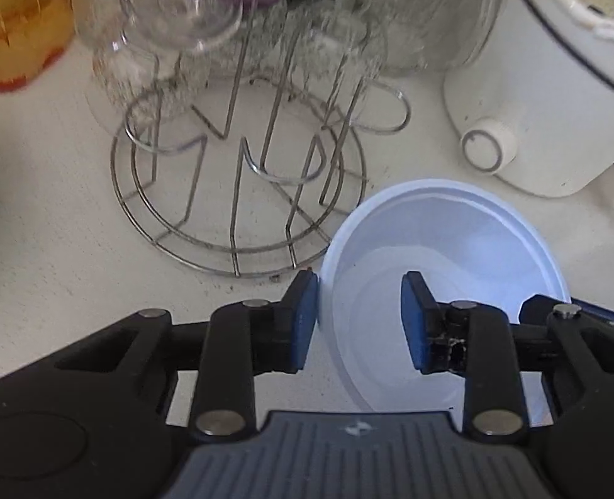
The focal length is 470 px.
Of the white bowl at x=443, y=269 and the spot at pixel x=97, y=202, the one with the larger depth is the spot at pixel x=97, y=202.
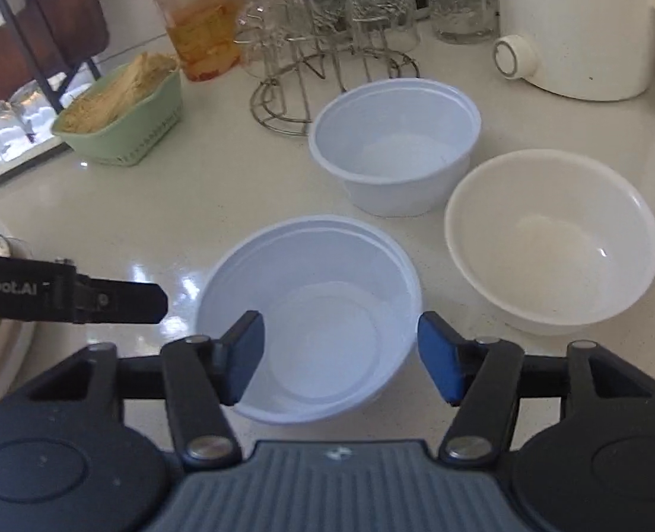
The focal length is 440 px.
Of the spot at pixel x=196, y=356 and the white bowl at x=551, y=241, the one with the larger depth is the white bowl at x=551, y=241.
